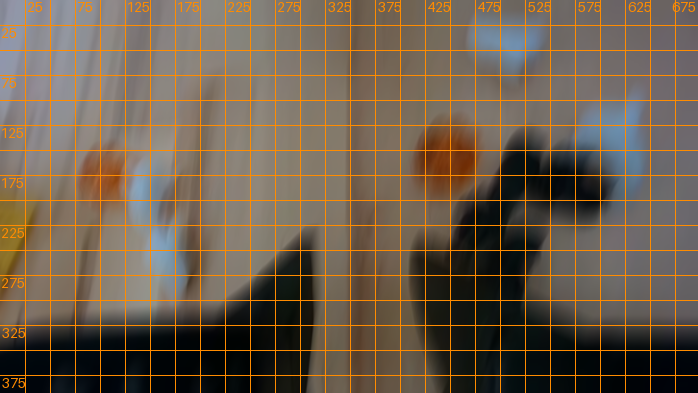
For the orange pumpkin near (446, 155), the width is 0.023 m.
